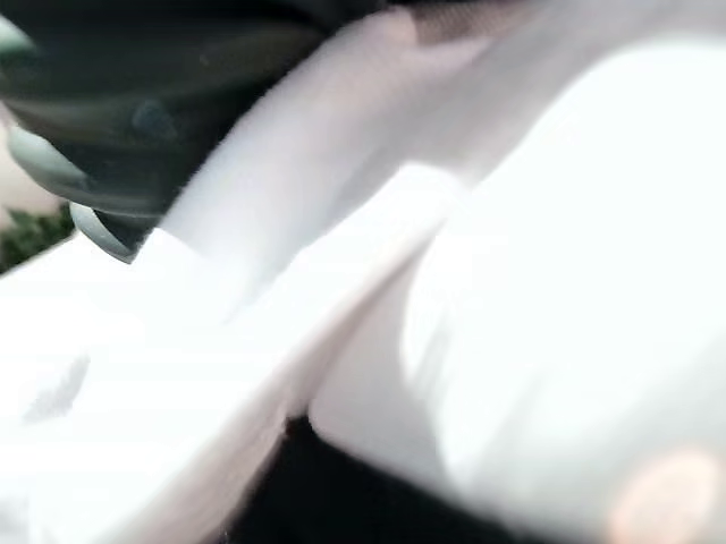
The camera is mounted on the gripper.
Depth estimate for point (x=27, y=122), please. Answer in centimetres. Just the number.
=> 6.5
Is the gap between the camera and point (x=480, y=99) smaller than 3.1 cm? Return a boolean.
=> false
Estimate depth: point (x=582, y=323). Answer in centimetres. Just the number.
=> 5.1
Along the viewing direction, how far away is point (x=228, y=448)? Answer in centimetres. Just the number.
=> 6.2
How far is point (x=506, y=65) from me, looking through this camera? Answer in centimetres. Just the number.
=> 6.0
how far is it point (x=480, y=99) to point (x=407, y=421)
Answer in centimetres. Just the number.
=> 5.6
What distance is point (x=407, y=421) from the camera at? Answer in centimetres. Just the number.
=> 6.2
